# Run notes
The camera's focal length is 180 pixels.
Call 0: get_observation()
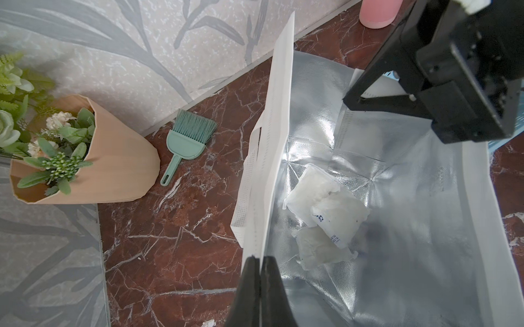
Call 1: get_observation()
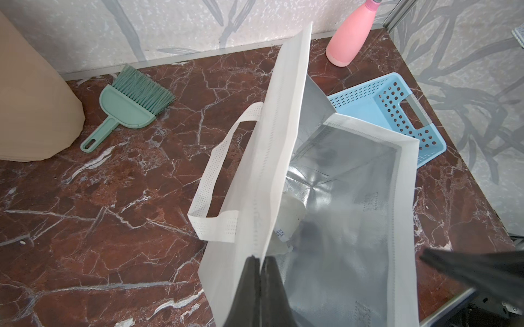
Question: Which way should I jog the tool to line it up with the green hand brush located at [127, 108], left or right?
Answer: Left.

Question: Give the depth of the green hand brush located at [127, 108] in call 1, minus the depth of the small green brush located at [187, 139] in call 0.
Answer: -9 cm.

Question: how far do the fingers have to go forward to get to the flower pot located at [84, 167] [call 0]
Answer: Approx. 21 cm.

